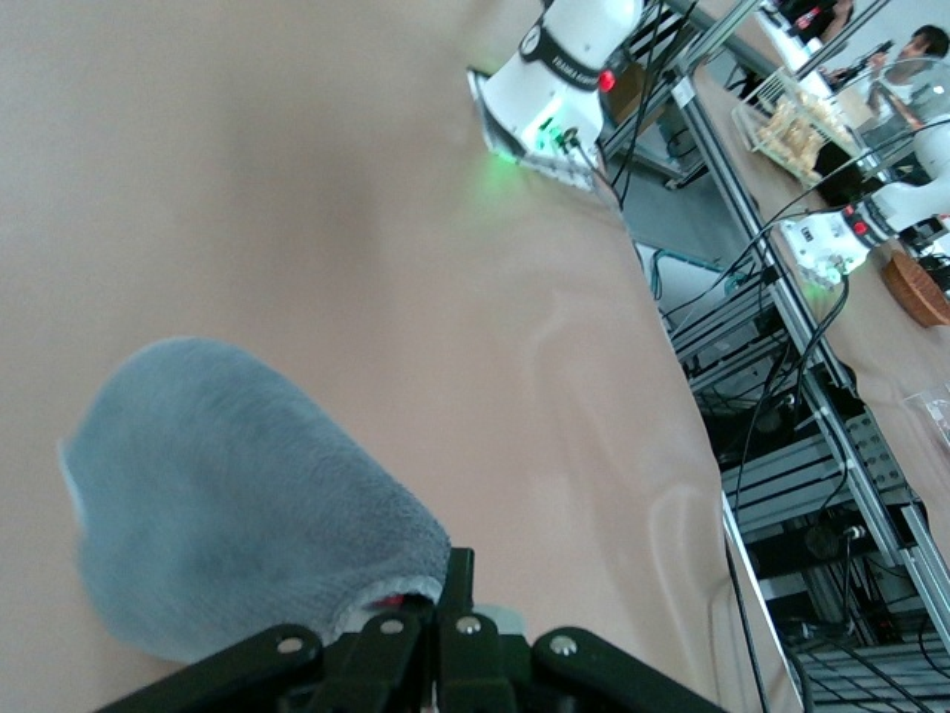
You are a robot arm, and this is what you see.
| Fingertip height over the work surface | 284 mm |
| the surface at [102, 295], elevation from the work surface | 0 mm |
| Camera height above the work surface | 433 mm |
